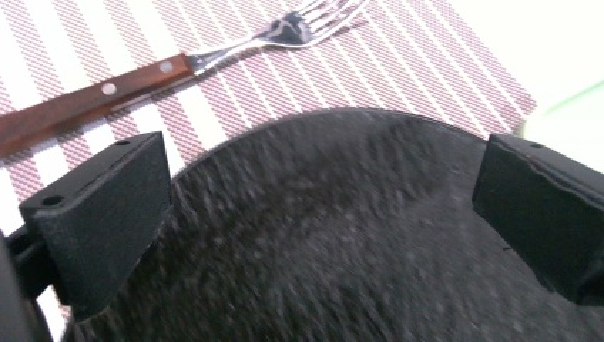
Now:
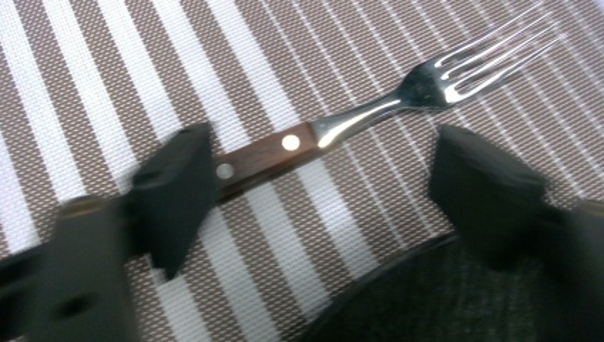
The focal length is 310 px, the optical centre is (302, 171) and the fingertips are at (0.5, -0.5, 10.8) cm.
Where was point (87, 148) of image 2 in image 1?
out of view
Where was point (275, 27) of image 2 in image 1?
out of view
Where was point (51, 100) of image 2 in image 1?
out of view
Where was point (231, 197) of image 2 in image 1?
[118, 114]
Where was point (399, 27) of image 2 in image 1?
out of view
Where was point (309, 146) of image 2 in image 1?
[181, 68]
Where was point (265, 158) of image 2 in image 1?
[144, 80]
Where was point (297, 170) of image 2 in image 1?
[177, 94]
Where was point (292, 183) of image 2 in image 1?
[172, 103]
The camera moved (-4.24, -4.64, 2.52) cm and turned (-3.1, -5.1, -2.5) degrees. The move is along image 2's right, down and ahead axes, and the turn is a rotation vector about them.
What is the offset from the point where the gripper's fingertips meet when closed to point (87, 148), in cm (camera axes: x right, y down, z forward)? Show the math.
In image 1: out of view, so can't triangulate
Estimated depth ≈ 12.1 cm
Right of the camera = (x - centre x) · depth / focal length = (87 - 302) · 12.1 / 310 = -8.4 cm
Down from the camera = (y - centre y) · depth / focal length = (148 - 171) · 12.1 / 310 = -0.9 cm
Offset = (right, down, depth) - fingertips = (-8.4, -0.9, 12.1) - (0.5, -0.5, 10.8) = (-8.9, -0.4, 1.3) cm
Between the fingers? no
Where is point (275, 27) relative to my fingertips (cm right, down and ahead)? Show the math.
In image 1: out of view, so can't triangulate
Estimated depth ≈ 13.6 cm
Right of the camera = (x - centre x) · depth / focal length = (275 - 302) · 13.6 / 310 = -1.2 cm
Down from the camera = (y - centre y) · depth / focal length = (27 - 171) · 13.6 / 310 = -6.3 cm
Offset = (right, down, depth) - fingertips = (-1.2, -6.3, 13.6) - (0.5, -0.5, 10.8) = (-1.7, -5.8, 2.8) cm
Between the fingers? no
